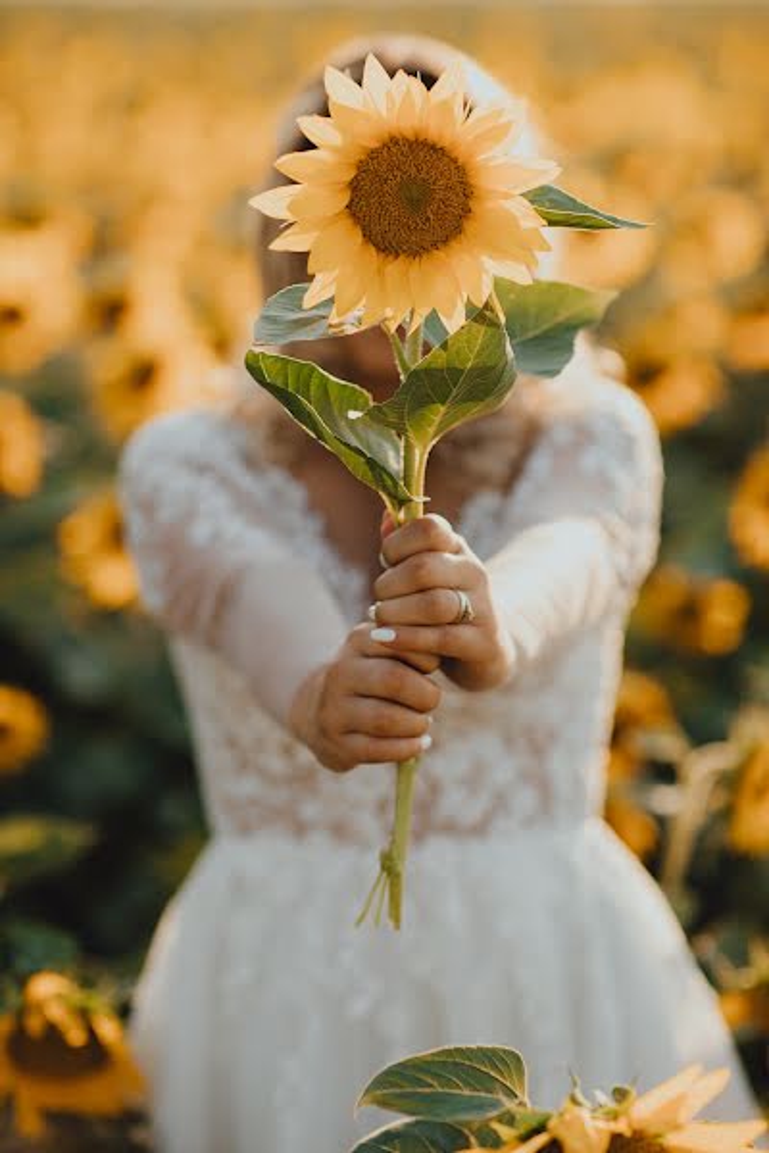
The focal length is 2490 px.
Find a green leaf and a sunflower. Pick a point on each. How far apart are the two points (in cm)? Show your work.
Green leaf: at (452, 1084), depth: about 135.7 cm
Sunflower: at (408, 200), depth: about 133.7 cm
Gap in the image plane: about 47.9 cm
Depth gap = 135.7 - 133.7 = 2.0 cm
Straight-line distance = sqrt(gap in the image plane^2 + depth gap^2) = sqrt(47.9^2 + 2.0^2) = 47.9 cm
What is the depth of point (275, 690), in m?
1.796
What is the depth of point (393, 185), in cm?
133.1
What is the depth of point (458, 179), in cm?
133.2
